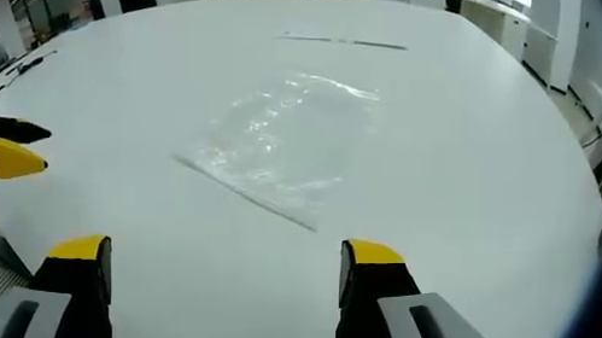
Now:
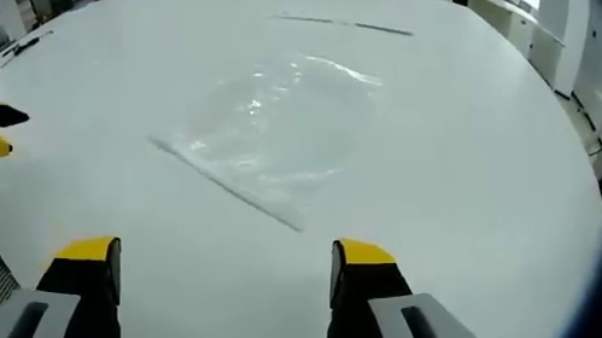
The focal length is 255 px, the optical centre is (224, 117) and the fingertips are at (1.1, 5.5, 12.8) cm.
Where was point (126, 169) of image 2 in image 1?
[152, 184]
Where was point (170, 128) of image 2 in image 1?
[190, 145]
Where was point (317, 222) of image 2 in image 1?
[328, 225]
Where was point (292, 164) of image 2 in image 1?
[303, 174]
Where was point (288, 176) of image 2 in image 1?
[301, 185]
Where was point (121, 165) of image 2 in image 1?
[147, 180]
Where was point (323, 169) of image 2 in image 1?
[331, 177]
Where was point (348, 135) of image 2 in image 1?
[349, 147]
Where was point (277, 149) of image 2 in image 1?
[288, 160]
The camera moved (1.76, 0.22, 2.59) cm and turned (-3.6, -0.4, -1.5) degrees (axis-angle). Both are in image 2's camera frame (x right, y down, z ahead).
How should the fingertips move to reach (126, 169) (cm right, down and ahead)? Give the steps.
Same point in image 1: (152, 184)
Lens distortion: too large to triangulate
Estimated depth ≈ 21.9 cm
Right of the camera ≈ -9.1 cm
Down from the camera ≈ 4.8 cm
From the fingertips = (right, down, depth) - fingertips = (-9.1, 4.8, 21.9) - (1.1, 5.5, 12.8) = (-10.2, -0.7, 9.1) cm
If I closed now, would that point be between the fingertips? no
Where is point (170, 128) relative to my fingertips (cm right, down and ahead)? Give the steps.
Same point in image 1: (190, 145)
Lens distortion: small
With the camera's turn undone = (190, 145) rotated by (3.6, 0.4, 1.5) degrees = (191, 128)
Disparity in x = 191 - 170 = 21 px
Pixels from centre = 191 - 224 = -33 px
Depth = (focal length · move right - pixels from centre · move ahead) / disparity = (255 · 1.76 - (-33) · 2.59) / 21 = (448.8 - (-85.47)) / 21 = 534.27 / 21 = 25.4 cm
Right of the camera = (x - centre x) · depth / focal length = (170 - 224) · 25.4 / 255 = -5.4 cm
Down from the camera = (y - centre y) · depth / focal length = (128 - 117) · 25.4 / 255 = 1.1 cm
From the fingertips = (right, down, depth) - fingertips = (-5.4, 1.1, 25.4) - (1.1, 5.5, 12.8) = (-6.5, -4.4, 12.6) cm
If I closed now, would that point be between the fingertips? no
